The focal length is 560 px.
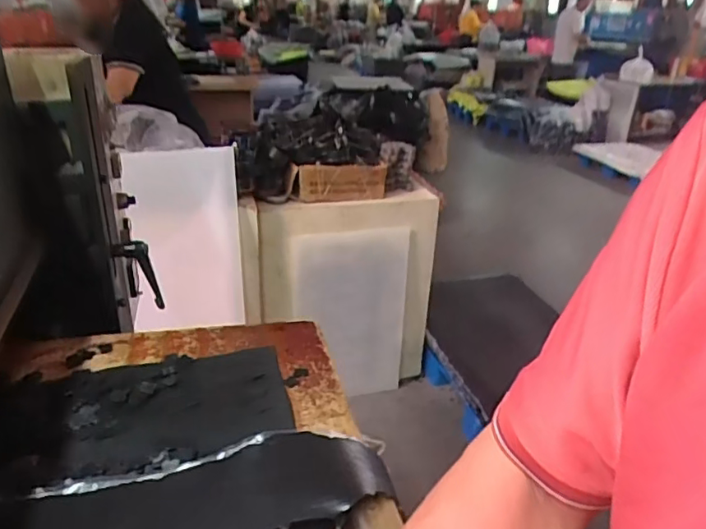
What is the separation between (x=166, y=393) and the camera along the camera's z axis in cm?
57.5

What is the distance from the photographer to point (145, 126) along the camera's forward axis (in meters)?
1.933

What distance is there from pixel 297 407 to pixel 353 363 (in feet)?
4.399

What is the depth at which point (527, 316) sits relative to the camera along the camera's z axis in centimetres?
208.0

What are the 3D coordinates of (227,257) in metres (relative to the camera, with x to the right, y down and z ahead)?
(-0.360, -0.020, 1.613)

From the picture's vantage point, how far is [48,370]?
0.612 m

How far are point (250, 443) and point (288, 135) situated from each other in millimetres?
1416

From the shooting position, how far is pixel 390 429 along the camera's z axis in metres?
1.910

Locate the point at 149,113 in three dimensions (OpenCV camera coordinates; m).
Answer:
(-0.668, -0.494, 1.848)

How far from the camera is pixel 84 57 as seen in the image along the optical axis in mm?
849

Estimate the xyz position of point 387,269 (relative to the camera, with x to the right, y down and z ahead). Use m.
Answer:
(0.110, 0.017, 1.792)

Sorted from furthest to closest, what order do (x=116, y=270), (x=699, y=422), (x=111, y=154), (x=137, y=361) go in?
(x=111, y=154) > (x=116, y=270) > (x=137, y=361) > (x=699, y=422)

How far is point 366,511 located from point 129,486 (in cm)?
18.8

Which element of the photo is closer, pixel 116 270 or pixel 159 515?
pixel 159 515

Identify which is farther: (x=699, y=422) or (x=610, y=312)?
(x=610, y=312)

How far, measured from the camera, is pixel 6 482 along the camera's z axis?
0.486 meters

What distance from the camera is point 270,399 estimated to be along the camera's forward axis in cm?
57.6

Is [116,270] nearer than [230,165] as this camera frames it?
Yes

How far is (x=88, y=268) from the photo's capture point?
762mm

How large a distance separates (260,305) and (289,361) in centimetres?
112.4

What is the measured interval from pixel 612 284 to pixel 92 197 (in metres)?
0.706

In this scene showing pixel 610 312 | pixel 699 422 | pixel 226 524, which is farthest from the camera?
pixel 226 524

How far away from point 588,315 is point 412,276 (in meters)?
1.517
